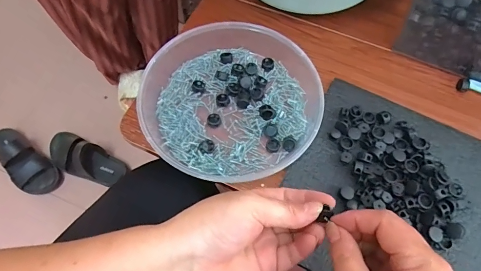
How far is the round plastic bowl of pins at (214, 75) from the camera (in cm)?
45.3
